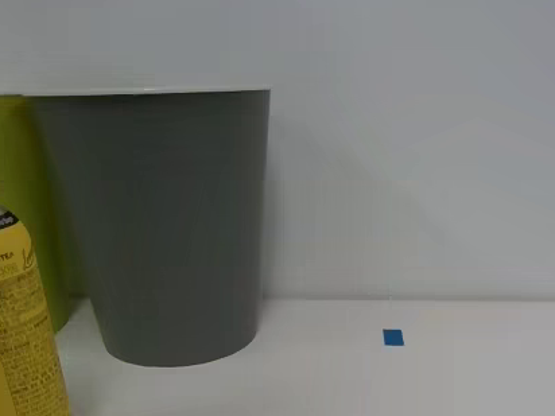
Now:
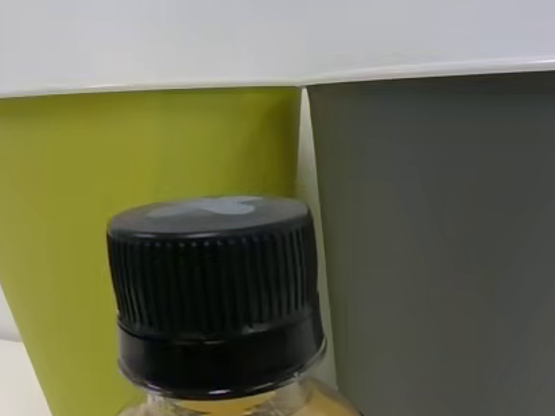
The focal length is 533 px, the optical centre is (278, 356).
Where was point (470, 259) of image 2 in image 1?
[110, 181]
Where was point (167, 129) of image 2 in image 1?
out of view
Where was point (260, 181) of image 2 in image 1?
[15, 150]
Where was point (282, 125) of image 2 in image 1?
[25, 117]
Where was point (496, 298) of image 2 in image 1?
[127, 200]
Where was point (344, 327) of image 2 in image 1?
[71, 231]
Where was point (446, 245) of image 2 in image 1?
[98, 175]
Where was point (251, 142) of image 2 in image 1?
[4, 127]
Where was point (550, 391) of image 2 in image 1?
[168, 248]
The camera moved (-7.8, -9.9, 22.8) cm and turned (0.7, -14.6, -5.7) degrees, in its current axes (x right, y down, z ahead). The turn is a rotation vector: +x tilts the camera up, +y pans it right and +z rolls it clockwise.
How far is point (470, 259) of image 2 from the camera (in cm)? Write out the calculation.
Same point in image 1: (110, 181)
Lens distortion: small
With the camera's turn undone = (110, 181) rotated by (-0.7, 14.6, 5.7) degrees = (268, 187)
Shift in x = 268 − 470 = -202 px
Pixels from centre = 268 − 278 = -10 px
Depth = (focal length × move right − pixels from centre × move ahead) / shift = (533 × (-7.8) − (-10) × 22.8) / (-202) = (-4157.4 − (-228)) / (-202) = -3929.4 / (-202) = 19.5 cm
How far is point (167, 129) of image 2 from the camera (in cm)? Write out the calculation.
Same point in image 1: out of view, so can't triangulate
Estimated depth ≈ 22.8 cm
